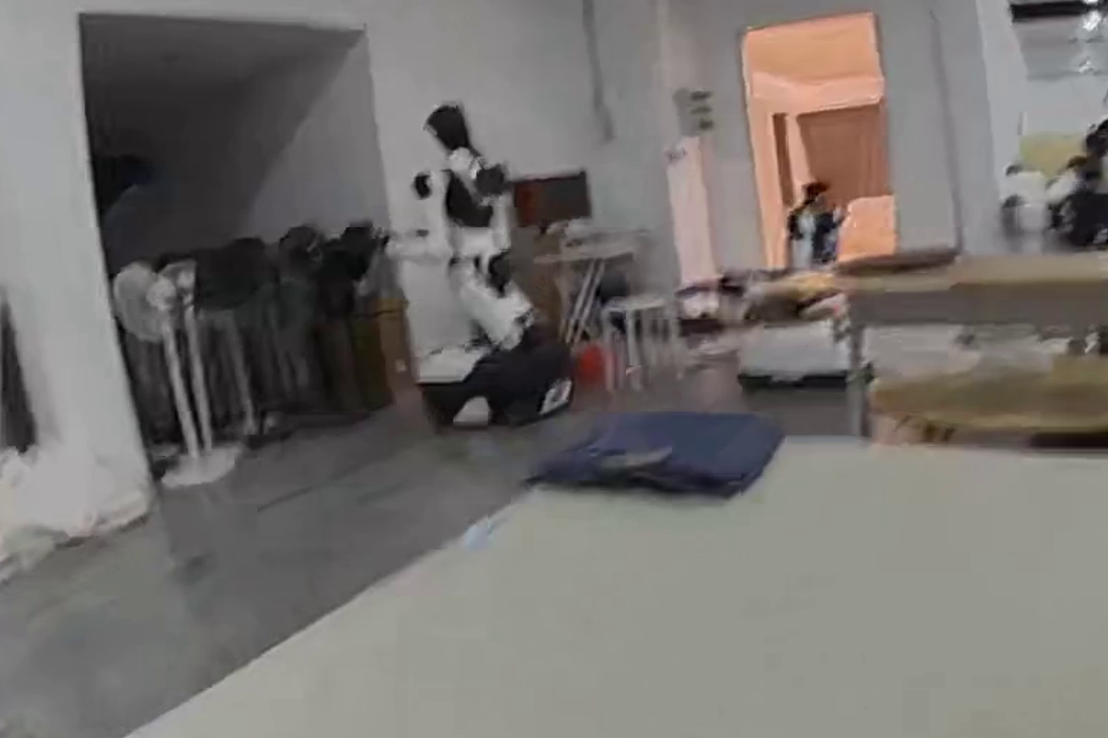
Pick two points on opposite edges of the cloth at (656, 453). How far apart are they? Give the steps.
Physical span ≈ 27.4 cm
Edge pixels: (559, 451), (772, 456)
Span in the image = √((772 − 559)² + (456 − 451)²) = 213 px
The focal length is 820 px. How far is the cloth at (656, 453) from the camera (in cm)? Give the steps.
Distance from the camera = focal length × physical span / span in the image = 820 × 27.4 / 213 = 105.5 cm
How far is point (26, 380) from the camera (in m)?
3.140
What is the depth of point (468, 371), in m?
3.664
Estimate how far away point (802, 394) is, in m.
3.956
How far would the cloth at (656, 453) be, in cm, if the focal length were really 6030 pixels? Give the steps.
Distance from the camera = focal length × physical span / span in the image = 6030 × 27.4 / 213 = 775.7 cm
